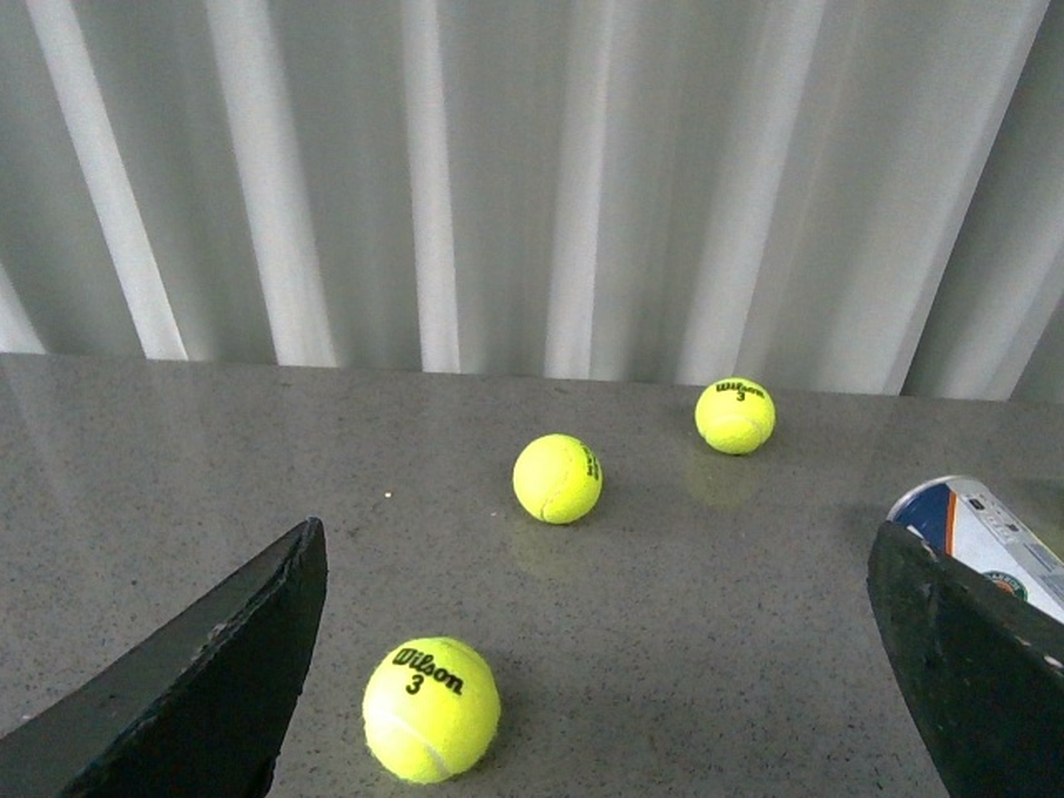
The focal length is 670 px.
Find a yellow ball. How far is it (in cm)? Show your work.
Position in the image: (429, 705)
Edge pixels: (365, 719), (499, 700)
Span in the image = √((499 - 365)² + (719 - 700)²) = 135 px
Real span ≈ 6.5 cm
Distance = focal length × real span / span in the image = 670 × 6.5 / 135 = 32.3 cm
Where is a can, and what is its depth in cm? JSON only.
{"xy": [951, 511], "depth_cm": 41.4}
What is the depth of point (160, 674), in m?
0.067
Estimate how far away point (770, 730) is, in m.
0.370
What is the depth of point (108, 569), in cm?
44.5
